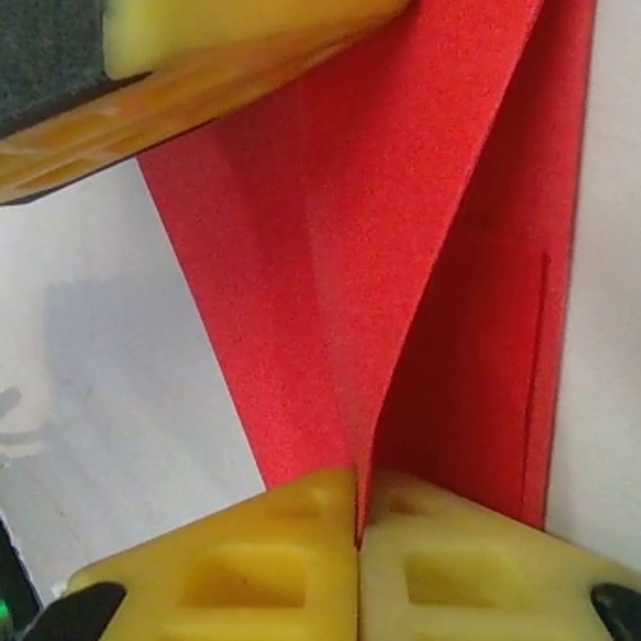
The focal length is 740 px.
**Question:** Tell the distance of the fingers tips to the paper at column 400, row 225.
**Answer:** roughly 3.6 centimetres

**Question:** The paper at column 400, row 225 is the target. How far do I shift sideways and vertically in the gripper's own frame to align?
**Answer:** 0.5 centimetres to the right, 3.4 centimetres up

